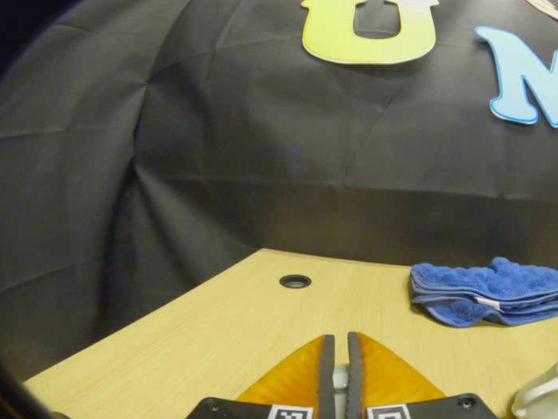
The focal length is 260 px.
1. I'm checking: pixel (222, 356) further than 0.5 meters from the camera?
no
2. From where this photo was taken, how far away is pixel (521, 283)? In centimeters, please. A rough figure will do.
About 27 centimeters from the camera.
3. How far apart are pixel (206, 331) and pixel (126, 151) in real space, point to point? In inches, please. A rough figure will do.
My estimate is 23 inches.
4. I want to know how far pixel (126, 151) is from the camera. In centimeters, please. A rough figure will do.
Depth: 62 centimeters.
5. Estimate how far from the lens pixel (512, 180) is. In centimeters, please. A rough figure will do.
36 centimeters or so.
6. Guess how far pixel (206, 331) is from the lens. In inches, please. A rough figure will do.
11 inches from the camera.
